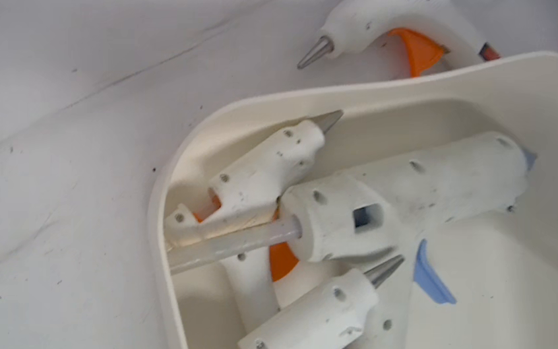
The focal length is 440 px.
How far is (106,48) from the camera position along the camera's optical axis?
0.755 ft

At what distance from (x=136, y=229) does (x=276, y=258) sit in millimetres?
82

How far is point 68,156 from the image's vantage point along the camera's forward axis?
0.220 metres

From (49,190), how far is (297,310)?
0.465 feet

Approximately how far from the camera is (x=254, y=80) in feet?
0.887

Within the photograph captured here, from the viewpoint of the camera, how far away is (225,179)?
0.247 m

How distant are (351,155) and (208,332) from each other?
13.3 cm

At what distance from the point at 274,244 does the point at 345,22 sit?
0.130m

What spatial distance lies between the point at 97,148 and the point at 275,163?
0.098 m

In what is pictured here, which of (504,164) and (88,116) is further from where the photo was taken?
(504,164)

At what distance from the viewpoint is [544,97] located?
0.289 meters

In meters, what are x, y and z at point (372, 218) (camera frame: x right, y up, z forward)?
(0.045, -0.022, 0.250)

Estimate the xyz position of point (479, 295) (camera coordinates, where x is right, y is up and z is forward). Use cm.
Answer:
(12.8, -7.7, 34.2)

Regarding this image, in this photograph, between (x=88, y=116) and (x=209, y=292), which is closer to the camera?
(x=88, y=116)

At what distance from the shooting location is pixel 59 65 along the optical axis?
21.8 cm

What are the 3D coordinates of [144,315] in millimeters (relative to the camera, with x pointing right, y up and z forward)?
(-75, -74, 237)

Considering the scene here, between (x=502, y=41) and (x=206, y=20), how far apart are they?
0.716 feet

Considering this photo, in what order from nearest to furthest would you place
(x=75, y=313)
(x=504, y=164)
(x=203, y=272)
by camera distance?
(x=75, y=313) → (x=203, y=272) → (x=504, y=164)

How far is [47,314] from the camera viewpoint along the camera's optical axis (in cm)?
21.3

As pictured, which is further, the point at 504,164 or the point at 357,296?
the point at 504,164

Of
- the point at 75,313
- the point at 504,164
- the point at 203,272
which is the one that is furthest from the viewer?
the point at 504,164

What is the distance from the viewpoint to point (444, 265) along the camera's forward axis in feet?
1.081

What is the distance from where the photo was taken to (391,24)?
0.296 meters
